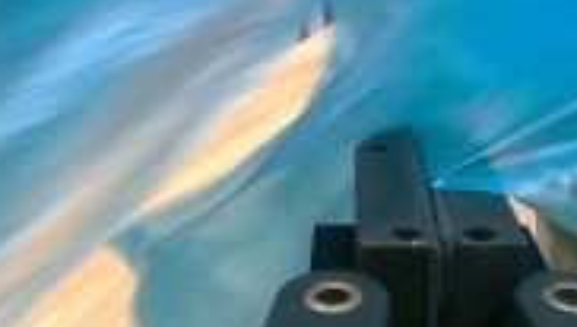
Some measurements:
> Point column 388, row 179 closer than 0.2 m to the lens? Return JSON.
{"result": true}
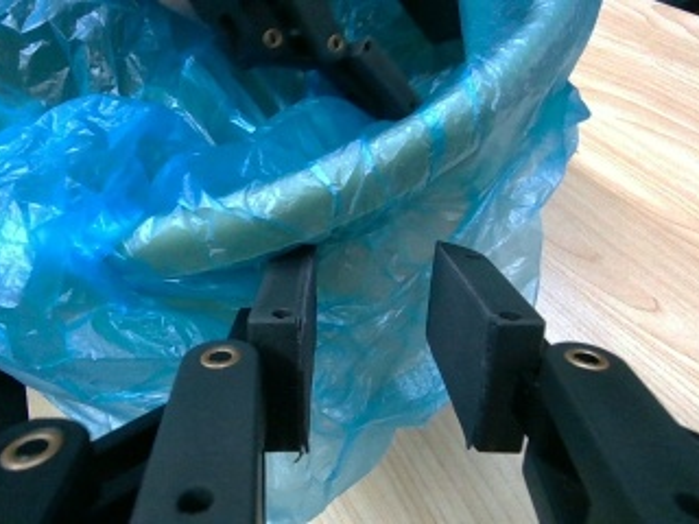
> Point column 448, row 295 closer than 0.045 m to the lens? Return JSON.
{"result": false}
